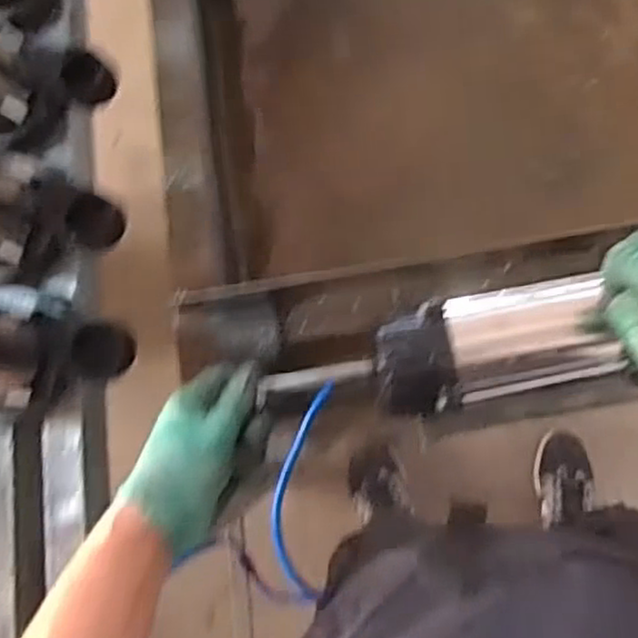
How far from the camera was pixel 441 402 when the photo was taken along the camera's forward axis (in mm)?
550

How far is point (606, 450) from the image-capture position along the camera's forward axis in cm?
148.6

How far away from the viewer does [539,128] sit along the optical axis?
828mm

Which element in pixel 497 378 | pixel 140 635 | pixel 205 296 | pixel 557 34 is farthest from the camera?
pixel 557 34

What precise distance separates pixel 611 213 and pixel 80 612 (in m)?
0.690

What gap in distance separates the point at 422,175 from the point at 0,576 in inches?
23.58

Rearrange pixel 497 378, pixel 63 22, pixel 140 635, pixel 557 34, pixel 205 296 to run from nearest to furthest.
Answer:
1. pixel 140 635
2. pixel 497 378
3. pixel 205 296
4. pixel 63 22
5. pixel 557 34

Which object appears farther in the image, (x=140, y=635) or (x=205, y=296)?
(x=205, y=296)

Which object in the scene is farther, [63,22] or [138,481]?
[63,22]

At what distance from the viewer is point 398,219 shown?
86.6 centimetres

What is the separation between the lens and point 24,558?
0.676 metres

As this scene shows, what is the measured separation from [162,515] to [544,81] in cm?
65.2

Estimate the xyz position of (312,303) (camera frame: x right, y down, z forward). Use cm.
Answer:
(-0.2, -1.8, 65.6)

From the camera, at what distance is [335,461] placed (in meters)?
1.392

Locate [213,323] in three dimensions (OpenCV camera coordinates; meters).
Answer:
(-0.090, 0.000, 0.648)

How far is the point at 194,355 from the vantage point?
26.12 inches

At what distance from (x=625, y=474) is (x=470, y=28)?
3.452 feet

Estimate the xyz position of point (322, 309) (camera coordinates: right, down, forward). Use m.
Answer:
(0.008, -0.012, 0.656)

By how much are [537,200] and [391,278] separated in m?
0.300

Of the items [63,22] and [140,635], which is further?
[63,22]

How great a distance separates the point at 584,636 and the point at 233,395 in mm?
308

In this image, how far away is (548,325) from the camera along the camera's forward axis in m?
0.526

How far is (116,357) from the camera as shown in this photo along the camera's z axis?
63.9cm
